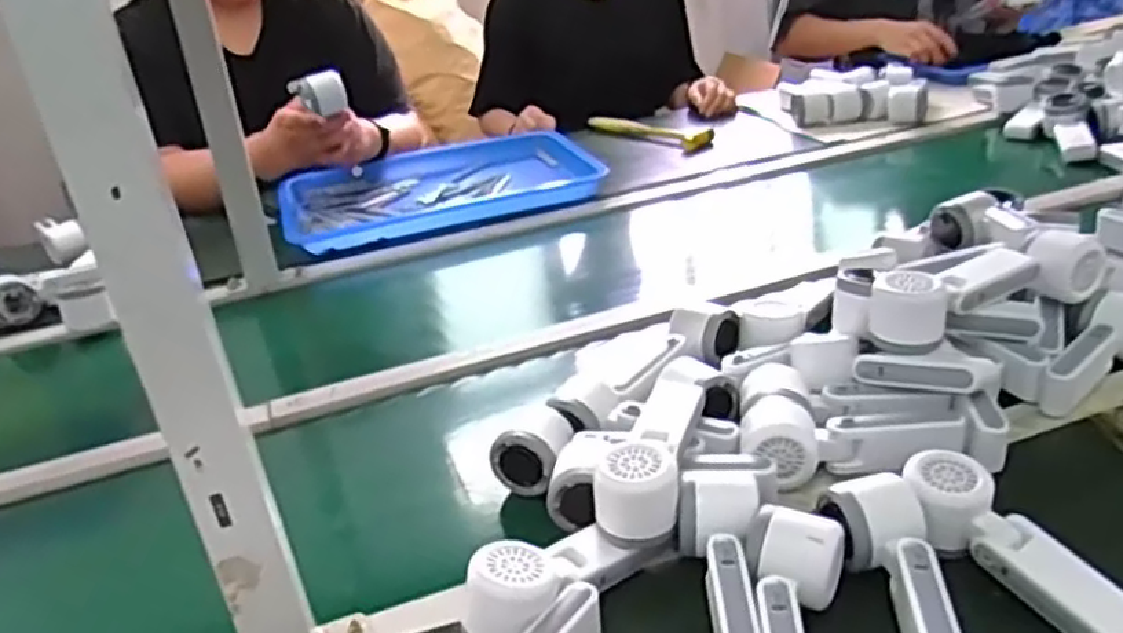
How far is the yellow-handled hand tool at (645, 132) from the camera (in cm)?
159.5
